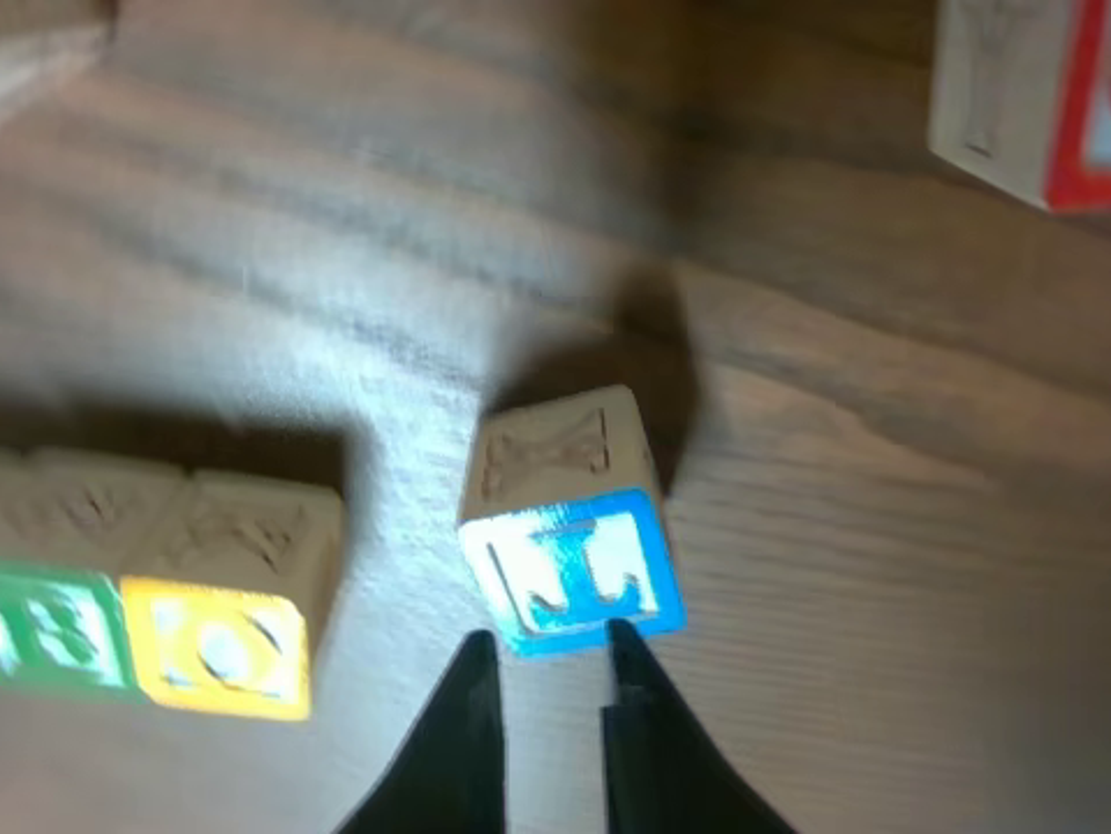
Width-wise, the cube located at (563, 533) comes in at 3.1 cm.
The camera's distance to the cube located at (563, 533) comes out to 11.4 cm.
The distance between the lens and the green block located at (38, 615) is 12.5 cm.
